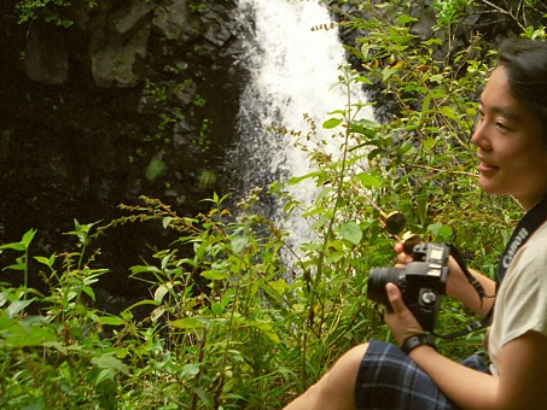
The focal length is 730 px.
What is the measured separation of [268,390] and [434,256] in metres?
1.17

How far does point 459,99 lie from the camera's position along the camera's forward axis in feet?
11.6

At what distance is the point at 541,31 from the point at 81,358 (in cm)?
254

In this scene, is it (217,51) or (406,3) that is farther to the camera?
(217,51)

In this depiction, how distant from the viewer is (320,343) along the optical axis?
297cm

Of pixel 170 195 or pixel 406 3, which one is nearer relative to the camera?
pixel 406 3

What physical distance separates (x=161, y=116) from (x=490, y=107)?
25.6 ft

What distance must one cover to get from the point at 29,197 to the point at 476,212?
7.39 metres

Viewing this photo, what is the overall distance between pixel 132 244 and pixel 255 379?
6.32 metres

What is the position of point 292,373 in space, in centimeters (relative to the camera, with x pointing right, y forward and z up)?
(8, 287, -65)

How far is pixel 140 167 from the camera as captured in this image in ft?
30.7

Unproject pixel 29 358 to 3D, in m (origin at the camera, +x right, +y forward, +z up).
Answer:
(-0.72, 2.23, -0.45)

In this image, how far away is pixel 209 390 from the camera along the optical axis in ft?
8.51

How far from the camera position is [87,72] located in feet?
30.3

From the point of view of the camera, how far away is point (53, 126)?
947 centimetres

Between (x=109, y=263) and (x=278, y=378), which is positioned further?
(x=109, y=263)

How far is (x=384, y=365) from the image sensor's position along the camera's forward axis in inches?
73.8

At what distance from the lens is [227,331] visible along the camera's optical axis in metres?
2.68

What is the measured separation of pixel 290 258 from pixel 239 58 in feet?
10.3

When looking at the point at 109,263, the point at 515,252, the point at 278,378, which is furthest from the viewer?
the point at 109,263

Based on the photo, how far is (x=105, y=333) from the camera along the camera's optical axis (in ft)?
24.6

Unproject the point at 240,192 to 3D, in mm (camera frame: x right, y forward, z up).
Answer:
(-398, 9081, 159)

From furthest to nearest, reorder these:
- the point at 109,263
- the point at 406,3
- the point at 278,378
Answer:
the point at 109,263 → the point at 406,3 → the point at 278,378
